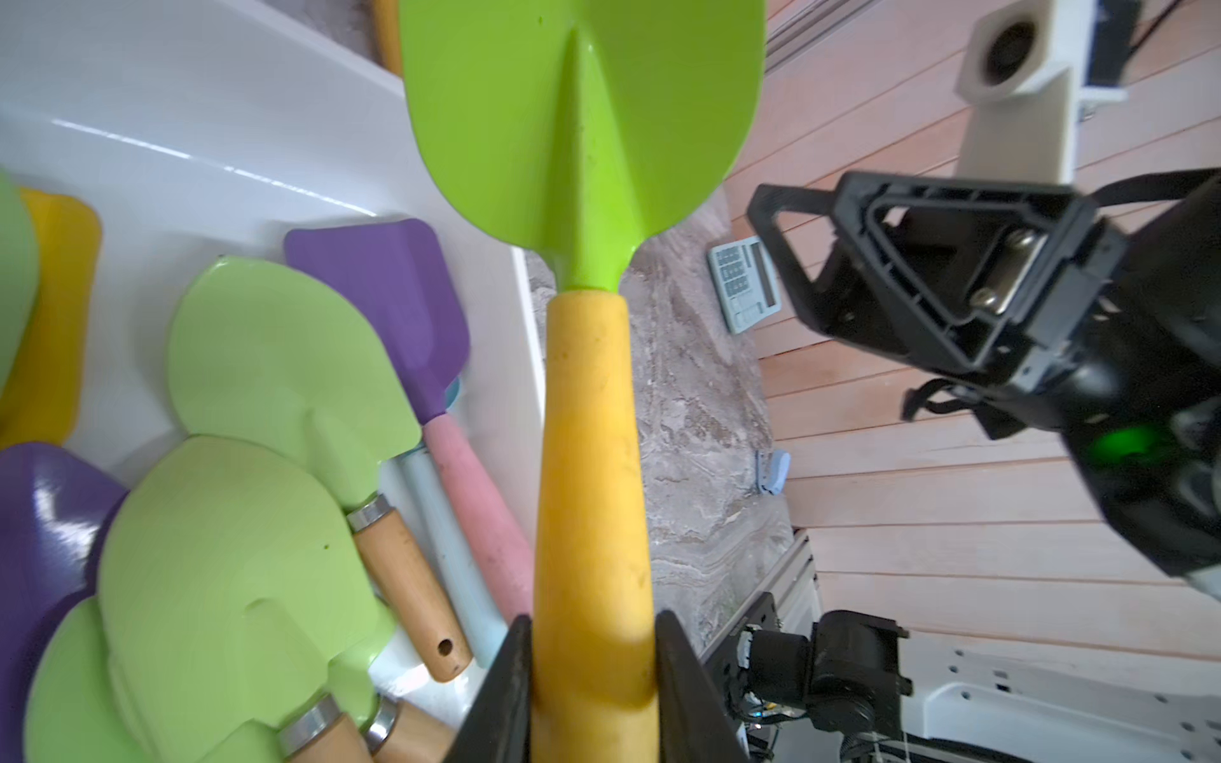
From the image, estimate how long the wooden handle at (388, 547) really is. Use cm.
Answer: 7.7 centimeters.
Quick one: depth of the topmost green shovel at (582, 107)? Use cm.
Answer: 8.6 centimeters.
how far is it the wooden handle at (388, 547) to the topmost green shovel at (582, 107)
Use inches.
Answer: 7.2 inches.
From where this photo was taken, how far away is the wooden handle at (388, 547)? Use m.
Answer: 0.190 meters.
